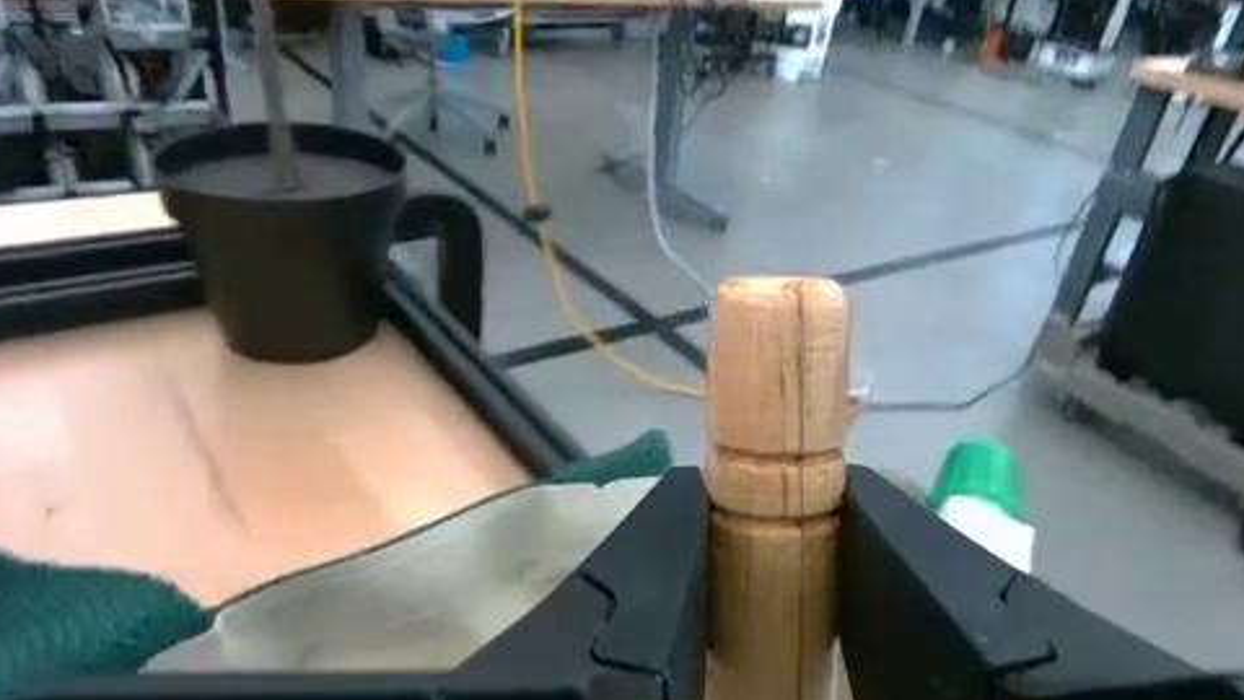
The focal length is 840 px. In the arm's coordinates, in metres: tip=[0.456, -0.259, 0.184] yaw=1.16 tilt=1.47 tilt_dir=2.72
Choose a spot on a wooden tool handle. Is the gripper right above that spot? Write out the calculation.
Wooden tool handle: pixel (778, 442)
Spot straight below the gripper: (760, 498)
Offset right in the image: about -0.001 m
Offset up in the image: about -0.009 m, ignoring height (the point only appears above the landing spot because of the viewpoint)
Image right, in the arm's axes = (cos(yaw), sin(yaw)) = (cos(1.16), sin(1.16)) = (0.399, 0.917)
Image up, in the arm's axes = (-sin(yaw), cos(yaw)) = (-0.917, 0.399)
Move = offset right * image right + offset up * image up = -0.001 * (0.399, 0.917) + (-0.009) * (-0.917, 0.399) = (0.008, -0.005) m
New position = tip + move = (0.456, -0.259) + (0.008, -0.005) = (0.464, -0.264) m
Length of the move = sqrt(0.008^2 + (-0.005)^2) = 0.009 m
Lined up (within 0.02 m)? 0.009 < 0.02, so yes
